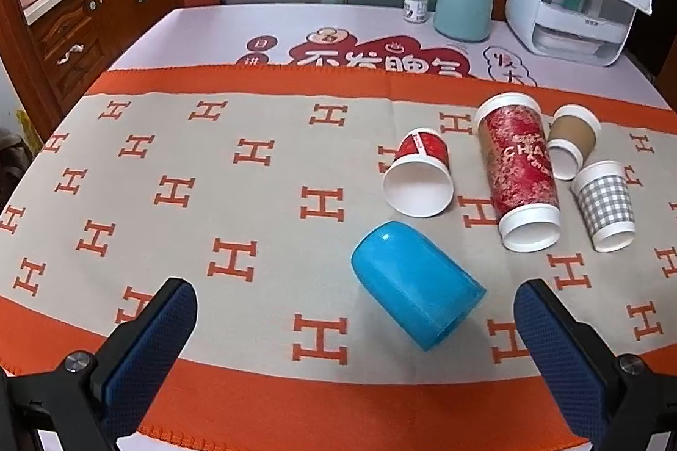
Estimate depth: the small white bottle at (417, 0). Answer in centimeters. -> 65.0 cm.
Estimate depth: the tall red patterned cup at (522, 171). Answer in centimeters. -> 33.0 cm.
Estimate depth: the brown cup at (573, 134). Answer in centimeters. -> 38.8 cm.
Estimate depth: the grey checked cup at (604, 204). Answer in centimeters. -> 32.3 cm.
Estimate depth: the short red cup at (419, 174). Answer in centimeters. -> 34.1 cm.
Estimate depth: the orange-and-beige blanket at (231, 189). Answer in centimeters. -> 38.7 cm.
Estimate the distance from the camera to the worktop at (207, 30). Answer in centimeters. -> 65.5 cm.
